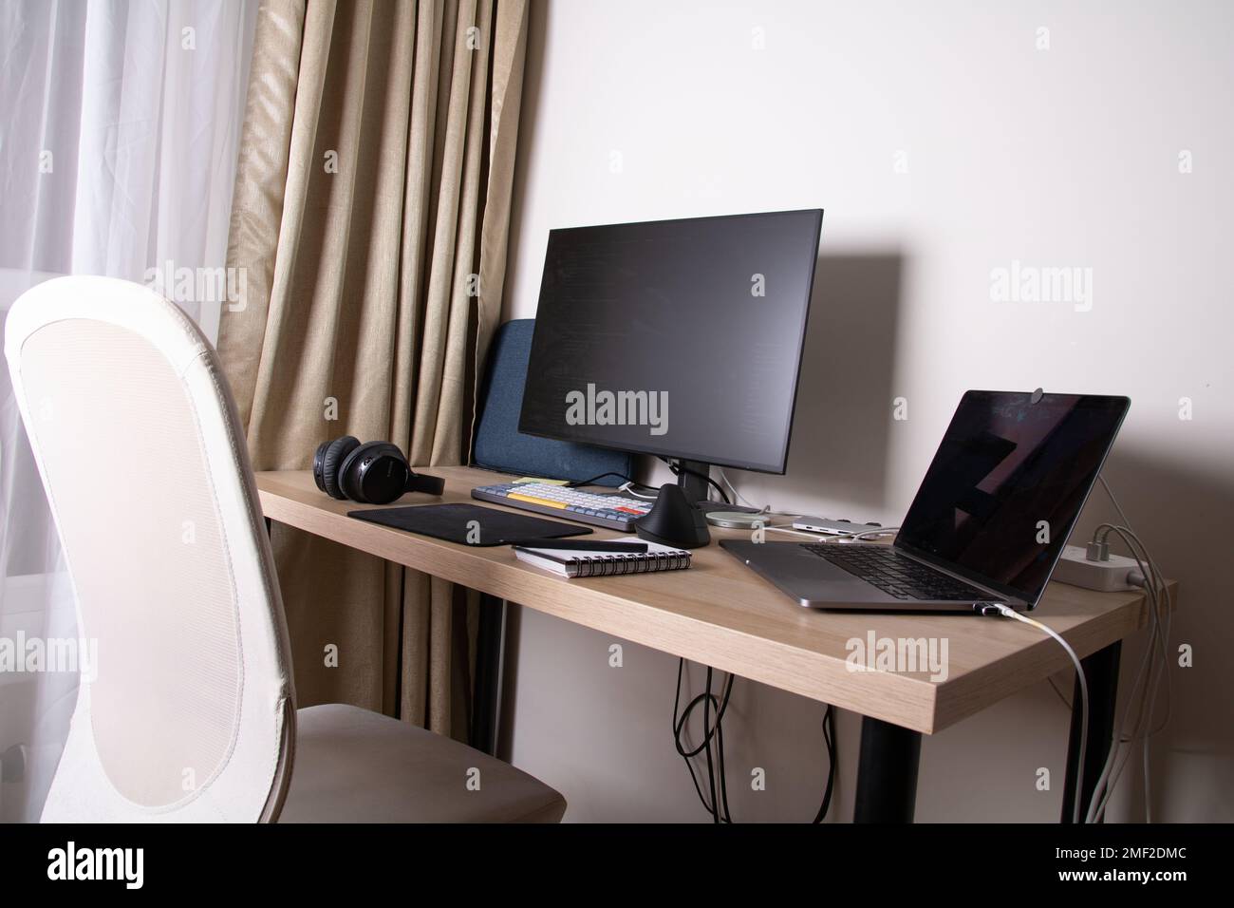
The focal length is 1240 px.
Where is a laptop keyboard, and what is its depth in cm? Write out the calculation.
Location: (893, 572)
Endpoints: (802, 542), (987, 599)
Size in the image = sqrt((987 - 802)^2 + (599 - 542)^2) = 194 px
Real size: about 18.8 cm
Depth = focal length * real size / size in the image = 1240 * 18.8 / 194 = 120.2 cm
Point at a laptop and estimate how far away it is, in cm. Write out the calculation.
Location: (967, 513)
Endpoints: (805, 605), (1127, 409)
Size in the image = sqrt((1127 - 805)^2 + (605 - 409)^2) = 377 px
Real size: about 36.0 cm
Depth = focal length * real size / size in the image = 1240 * 36.0 / 377 = 118.4 cm
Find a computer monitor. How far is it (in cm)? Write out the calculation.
Location: (674, 340)
Endpoints: (523, 391), (810, 293)
Size in the image = sqrt((810 - 523)^2 + (391 - 293)^2) = 303 px
Real size: about 38.2 cm
Depth = focal length * real size / size in the image = 1240 * 38.2 / 303 = 156.3 cm
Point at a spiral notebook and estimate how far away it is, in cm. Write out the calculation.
Location: (606, 559)
Endpoints: (521, 559), (689, 559)
Size in the image = 689 - 521 = 168 px
Real size: about 16.0 cm
Depth = focal length * real size / size in the image = 1240 * 16.0 / 168 = 118.1 cm
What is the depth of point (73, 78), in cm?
163.0
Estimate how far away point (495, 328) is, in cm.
208.2
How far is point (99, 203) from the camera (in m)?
1.646
